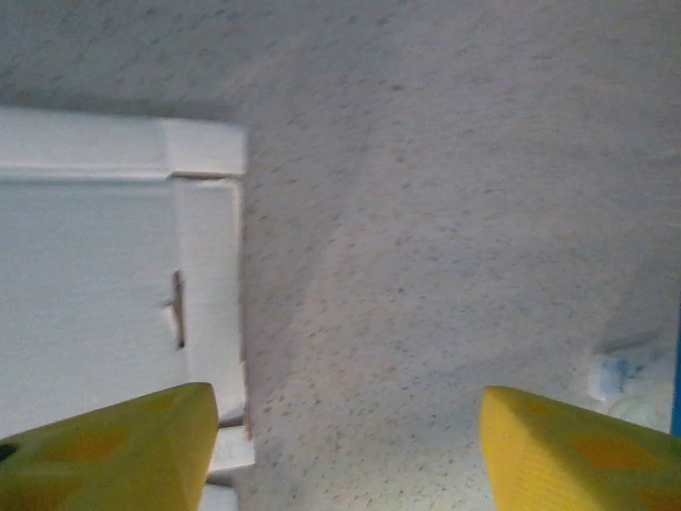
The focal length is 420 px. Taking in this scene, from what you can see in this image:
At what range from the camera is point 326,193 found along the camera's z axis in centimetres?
24.0

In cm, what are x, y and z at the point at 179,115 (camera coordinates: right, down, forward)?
(-7.8, -6.7, 19.9)

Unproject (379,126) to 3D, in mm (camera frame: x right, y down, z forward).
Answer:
(24, -78, 252)

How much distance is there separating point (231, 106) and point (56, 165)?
0.083 metres

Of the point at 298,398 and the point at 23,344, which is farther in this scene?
the point at 298,398

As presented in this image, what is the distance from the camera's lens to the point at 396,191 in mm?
263

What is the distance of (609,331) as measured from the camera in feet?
1.300

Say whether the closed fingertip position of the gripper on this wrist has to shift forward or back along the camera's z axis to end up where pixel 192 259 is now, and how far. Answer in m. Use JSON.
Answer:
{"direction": "forward", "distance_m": 0.116}

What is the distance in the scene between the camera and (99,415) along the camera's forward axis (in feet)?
0.241

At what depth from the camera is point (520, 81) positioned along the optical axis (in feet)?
1.006

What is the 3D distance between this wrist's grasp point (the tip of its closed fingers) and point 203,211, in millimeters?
147

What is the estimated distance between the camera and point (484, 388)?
0.320 meters

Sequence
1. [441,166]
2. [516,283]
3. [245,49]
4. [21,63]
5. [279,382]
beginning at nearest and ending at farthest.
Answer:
[21,63] < [245,49] < [279,382] < [441,166] < [516,283]

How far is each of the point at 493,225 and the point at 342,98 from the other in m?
0.148

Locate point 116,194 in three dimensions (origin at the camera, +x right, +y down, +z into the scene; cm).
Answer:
(-10.3, -2.8, 19.0)

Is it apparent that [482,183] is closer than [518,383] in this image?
Yes

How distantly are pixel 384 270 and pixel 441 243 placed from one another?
0.049 meters

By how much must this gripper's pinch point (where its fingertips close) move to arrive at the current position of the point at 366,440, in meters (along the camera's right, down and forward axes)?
(0.016, 0.087, 0.178)

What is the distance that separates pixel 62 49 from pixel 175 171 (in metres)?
0.066

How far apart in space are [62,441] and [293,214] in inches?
6.88

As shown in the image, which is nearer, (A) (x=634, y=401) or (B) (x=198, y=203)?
(B) (x=198, y=203)

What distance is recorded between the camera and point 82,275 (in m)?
0.187

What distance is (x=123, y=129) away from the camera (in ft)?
0.619

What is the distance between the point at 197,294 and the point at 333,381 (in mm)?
100

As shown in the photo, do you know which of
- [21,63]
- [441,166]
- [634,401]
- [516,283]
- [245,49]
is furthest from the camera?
[634,401]

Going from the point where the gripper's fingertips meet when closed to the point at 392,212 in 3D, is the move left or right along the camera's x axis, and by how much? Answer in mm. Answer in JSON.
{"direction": "right", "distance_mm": 31}

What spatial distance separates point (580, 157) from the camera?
0.349m
